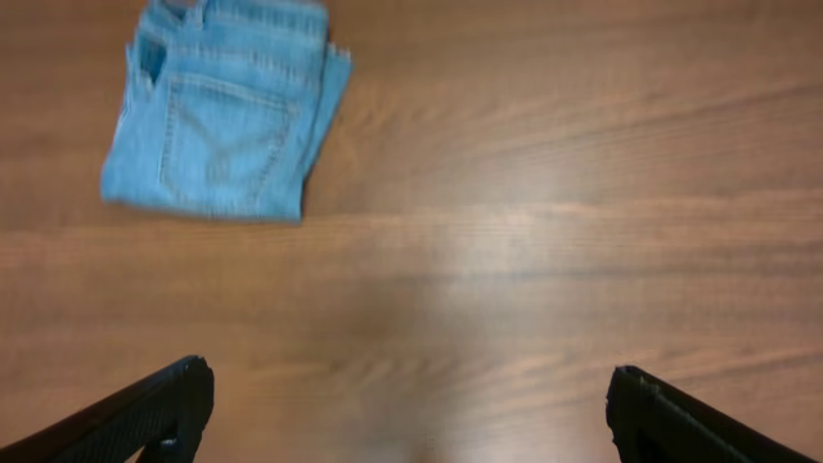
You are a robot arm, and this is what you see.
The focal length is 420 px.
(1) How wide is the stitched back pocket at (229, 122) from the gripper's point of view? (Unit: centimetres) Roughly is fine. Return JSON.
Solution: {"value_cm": 12}
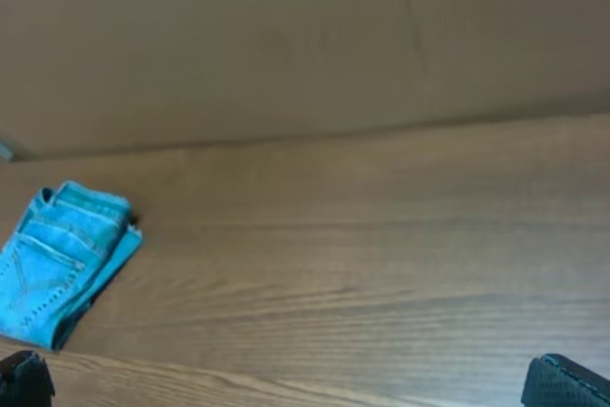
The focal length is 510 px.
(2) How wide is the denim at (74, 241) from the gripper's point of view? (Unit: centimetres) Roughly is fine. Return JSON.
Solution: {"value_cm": 25}
